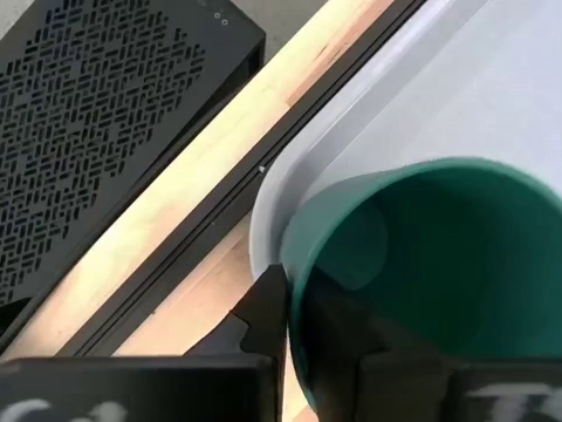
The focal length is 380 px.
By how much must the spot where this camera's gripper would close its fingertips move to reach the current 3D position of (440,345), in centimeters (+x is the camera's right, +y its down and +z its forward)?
(5.2, 2.6, 2.3)

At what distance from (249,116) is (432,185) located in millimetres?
97

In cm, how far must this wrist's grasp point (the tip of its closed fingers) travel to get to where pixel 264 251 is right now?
6.8

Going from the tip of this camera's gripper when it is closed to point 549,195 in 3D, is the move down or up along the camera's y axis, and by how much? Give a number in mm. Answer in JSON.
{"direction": "up", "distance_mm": 24}

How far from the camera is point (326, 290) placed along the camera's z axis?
8.7 centimetres

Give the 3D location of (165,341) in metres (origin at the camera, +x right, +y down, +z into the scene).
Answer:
(-0.061, 0.069, 0.195)

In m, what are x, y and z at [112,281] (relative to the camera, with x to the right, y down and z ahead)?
(-0.085, 0.036, 0.186)

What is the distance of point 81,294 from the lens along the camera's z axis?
0.609 feet

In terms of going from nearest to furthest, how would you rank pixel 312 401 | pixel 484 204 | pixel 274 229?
pixel 312 401 → pixel 484 204 → pixel 274 229

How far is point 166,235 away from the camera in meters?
0.187

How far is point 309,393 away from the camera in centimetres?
8.9

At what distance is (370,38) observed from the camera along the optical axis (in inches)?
7.38

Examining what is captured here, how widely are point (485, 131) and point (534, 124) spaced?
2.7 centimetres

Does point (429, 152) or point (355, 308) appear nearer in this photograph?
point (355, 308)

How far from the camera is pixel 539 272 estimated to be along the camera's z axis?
4.31 inches

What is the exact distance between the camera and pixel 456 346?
12.8 centimetres

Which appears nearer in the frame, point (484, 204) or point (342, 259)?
point (484, 204)

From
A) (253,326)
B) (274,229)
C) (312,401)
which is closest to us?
(253,326)

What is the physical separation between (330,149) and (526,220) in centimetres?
10.0

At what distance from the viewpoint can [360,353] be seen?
0.061m

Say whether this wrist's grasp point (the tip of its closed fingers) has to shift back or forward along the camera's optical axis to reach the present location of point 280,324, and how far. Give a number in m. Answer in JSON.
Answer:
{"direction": "back", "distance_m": 0.039}

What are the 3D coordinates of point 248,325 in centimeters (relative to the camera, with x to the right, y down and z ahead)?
(-0.6, 2.1, 6.8)

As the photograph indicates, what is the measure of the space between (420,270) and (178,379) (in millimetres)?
144

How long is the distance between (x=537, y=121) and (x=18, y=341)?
0.295 m

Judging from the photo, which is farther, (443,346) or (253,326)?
(443,346)

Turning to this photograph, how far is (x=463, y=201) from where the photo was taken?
12.9cm

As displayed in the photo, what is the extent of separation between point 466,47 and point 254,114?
0.118 metres
